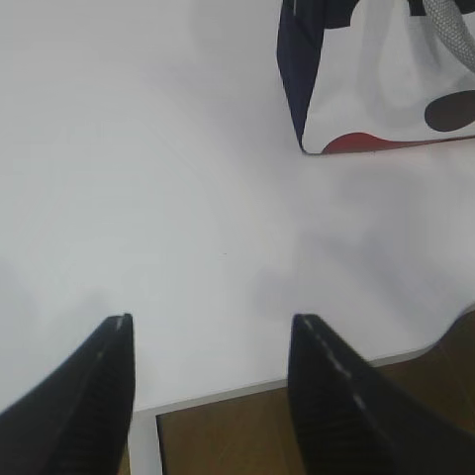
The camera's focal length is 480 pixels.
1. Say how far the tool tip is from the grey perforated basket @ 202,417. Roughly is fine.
This photo doesn't show any grey perforated basket.
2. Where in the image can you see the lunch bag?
381,110
